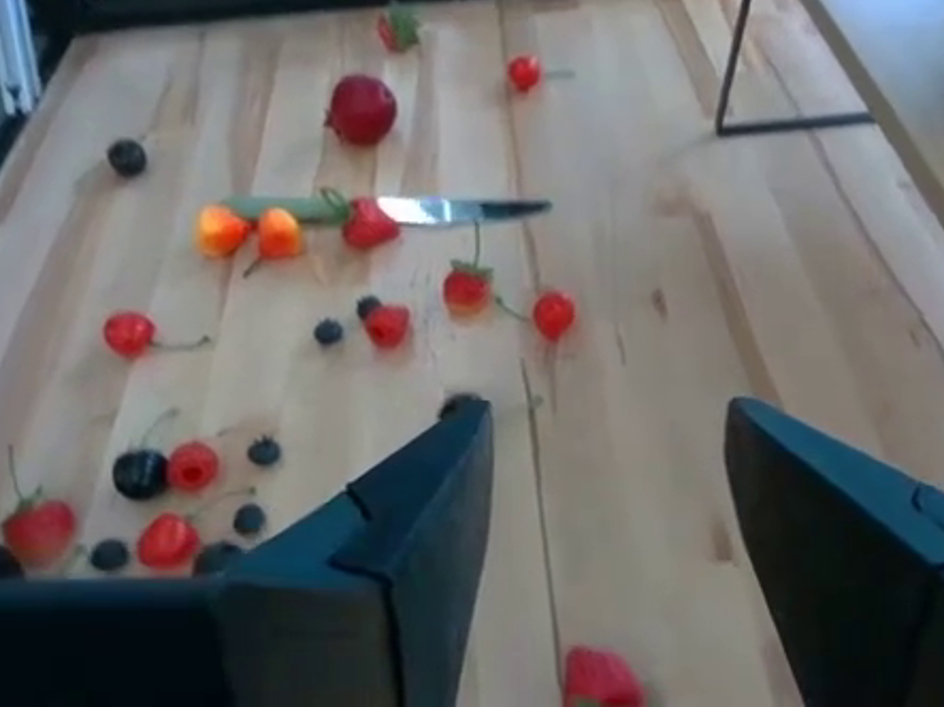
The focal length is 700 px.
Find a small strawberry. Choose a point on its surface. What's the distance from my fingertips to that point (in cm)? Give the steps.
Where the fingertips would meet: pixel (626, 439), depth ≈ 10.9 cm
Small strawberry: pixel (597, 676), depth ≈ 26.7 cm
Ahead = object depth − fingertip depth = 26.7 − 10.9 = 15.8 cm
Right of the fingertips ≈ 0.5 cm
Down from the fingertips ≈ 11.9 cm
Total distance = √(ahead² + right² + down²) = √(15.8² + 0.5² + 11.9²) = 19.8 cm
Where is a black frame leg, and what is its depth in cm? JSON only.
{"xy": [834, 120], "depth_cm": 50.0}
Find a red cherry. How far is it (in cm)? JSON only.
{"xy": [555, 309], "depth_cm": 38.2}
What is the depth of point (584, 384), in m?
0.375
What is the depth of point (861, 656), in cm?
7.4
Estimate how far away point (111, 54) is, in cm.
58.6
